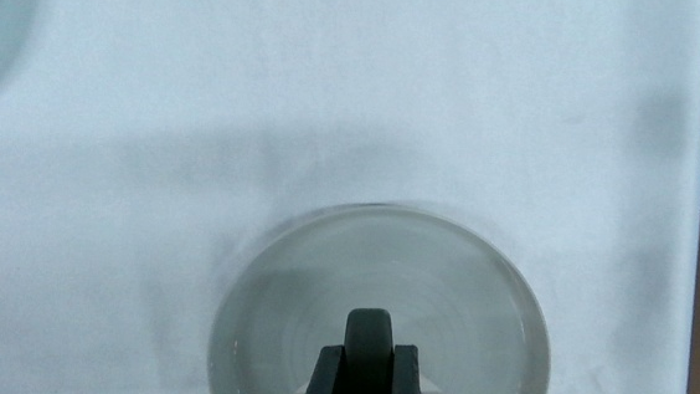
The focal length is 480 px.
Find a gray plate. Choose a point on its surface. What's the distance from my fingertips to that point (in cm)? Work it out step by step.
Where the fingertips would meet: pixel (368, 372), depth: about 16.4 cm
Gray plate: pixel (459, 301), depth: about 25.8 cm
Ahead = object depth - fingertip depth = 25.8 - 16.4 = 9.4 cm
Right of the fingertips: about 4.3 cm
Down from the fingertips: about -0.4 cm
Straight-line distance = sqrt(ahead^2 + right^2 + down^2) = sqrt(9.4^2 + 4.3^2 + (-0.4)^2) = 10.3 cm
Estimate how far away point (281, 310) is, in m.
0.26
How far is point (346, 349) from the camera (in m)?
0.15
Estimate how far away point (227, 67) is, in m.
0.24
